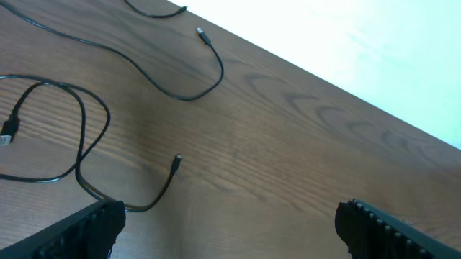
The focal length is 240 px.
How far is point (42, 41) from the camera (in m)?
0.38
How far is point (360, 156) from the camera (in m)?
0.61
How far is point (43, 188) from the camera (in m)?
0.32
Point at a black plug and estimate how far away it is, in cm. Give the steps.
Position in the image: (10, 128)
Opposite edges: (4, 145), (14, 116)
Size in the image = sqrt((14 - 4)^2 + (145 - 116)^2) = 31 px
True size ≈ 4.3 cm
Distance = focal length * true size / size in the image = 240 * 4.3 / 31 = 33.3 cm
